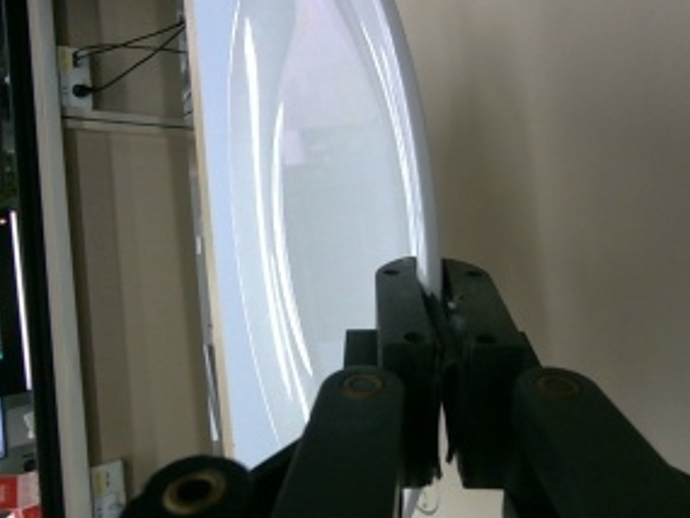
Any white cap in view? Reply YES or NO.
NO
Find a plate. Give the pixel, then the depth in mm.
(x=296, y=206), 227 millimeters
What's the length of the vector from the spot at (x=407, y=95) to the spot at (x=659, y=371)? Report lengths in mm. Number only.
130
